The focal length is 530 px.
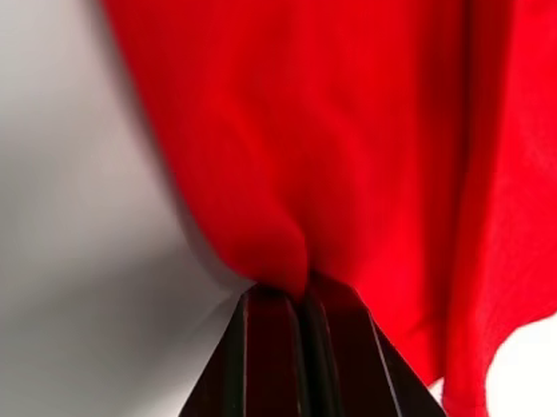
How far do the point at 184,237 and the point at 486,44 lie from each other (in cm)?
7.7

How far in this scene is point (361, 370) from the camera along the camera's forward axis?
0.065 m

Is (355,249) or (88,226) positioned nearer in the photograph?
(88,226)

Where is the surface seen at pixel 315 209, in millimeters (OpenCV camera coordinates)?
(6, 0, 90)

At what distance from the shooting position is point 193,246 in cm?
8.7

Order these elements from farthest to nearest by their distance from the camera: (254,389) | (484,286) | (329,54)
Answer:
1. (484,286)
2. (329,54)
3. (254,389)

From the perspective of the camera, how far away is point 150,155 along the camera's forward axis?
0.076 metres

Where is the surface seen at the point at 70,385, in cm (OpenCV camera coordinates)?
(-3.2, 2.7, 7.7)

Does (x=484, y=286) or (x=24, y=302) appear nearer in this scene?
(x=24, y=302)

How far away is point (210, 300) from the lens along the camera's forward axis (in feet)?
0.306

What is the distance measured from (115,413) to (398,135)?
0.073 m

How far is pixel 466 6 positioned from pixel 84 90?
0.269 feet

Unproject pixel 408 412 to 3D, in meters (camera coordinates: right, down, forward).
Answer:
(0.016, 0.025, 0.062)

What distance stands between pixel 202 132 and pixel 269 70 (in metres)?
0.014

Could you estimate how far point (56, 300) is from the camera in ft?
0.242

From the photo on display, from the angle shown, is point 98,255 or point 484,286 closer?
point 98,255

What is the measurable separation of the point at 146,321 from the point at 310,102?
0.145ft

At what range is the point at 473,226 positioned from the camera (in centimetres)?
12.1

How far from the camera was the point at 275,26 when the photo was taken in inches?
3.05

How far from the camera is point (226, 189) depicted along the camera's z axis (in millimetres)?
77

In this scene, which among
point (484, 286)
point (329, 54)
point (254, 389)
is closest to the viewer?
point (254, 389)

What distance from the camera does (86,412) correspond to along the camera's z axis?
80 mm
